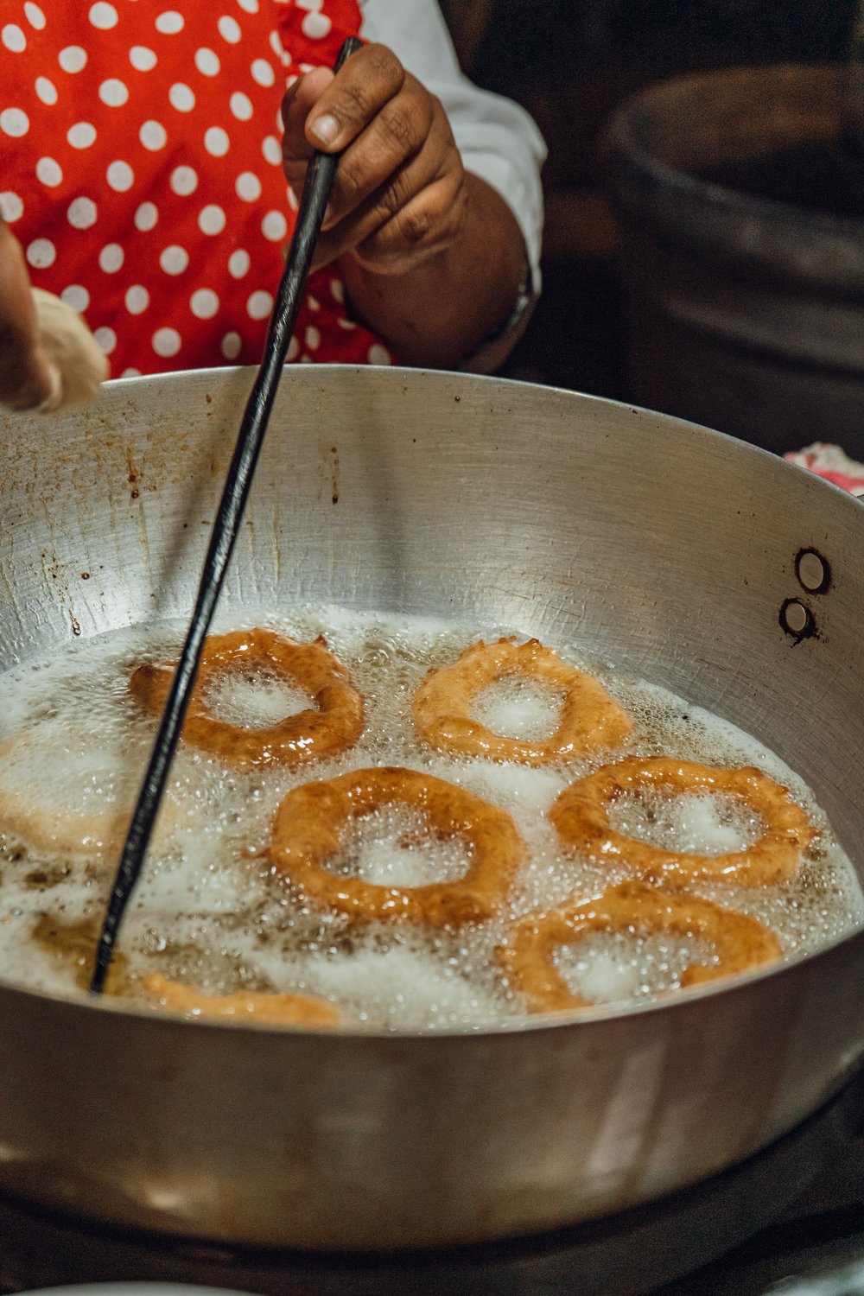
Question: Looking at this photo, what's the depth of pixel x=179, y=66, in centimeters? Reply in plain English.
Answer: Looks like 97.9 centimetres.

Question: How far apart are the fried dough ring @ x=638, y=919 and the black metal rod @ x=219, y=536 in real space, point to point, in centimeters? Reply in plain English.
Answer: Just about 22.5 centimetres.

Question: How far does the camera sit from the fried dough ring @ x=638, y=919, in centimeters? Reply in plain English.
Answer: The depth is 72.5 centimetres.

